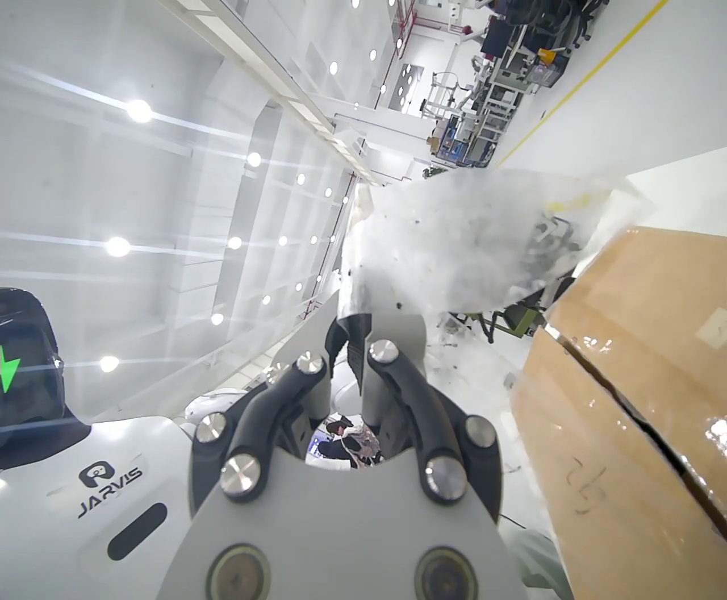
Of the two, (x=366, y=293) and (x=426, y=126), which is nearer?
(x=366, y=293)

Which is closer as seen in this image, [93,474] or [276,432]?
[276,432]

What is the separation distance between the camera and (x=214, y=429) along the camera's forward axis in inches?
2.62

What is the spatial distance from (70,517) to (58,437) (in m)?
0.159

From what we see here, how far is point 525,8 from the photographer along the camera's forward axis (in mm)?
2717

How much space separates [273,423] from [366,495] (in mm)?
28

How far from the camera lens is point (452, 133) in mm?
5279

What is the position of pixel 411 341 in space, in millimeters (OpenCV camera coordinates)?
(21, 18, 98)

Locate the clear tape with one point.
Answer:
(455, 244)

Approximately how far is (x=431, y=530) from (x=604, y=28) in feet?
13.708

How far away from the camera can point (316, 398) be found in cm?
8.2

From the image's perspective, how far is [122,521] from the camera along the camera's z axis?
265 millimetres

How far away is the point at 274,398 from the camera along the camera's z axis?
0.241 feet

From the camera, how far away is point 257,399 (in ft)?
0.242

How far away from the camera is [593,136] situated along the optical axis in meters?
1.901

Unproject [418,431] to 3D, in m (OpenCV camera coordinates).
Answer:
(0.016, 0.034, 0.064)

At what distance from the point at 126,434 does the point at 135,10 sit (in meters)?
3.690

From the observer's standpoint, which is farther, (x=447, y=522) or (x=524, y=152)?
(x=524, y=152)
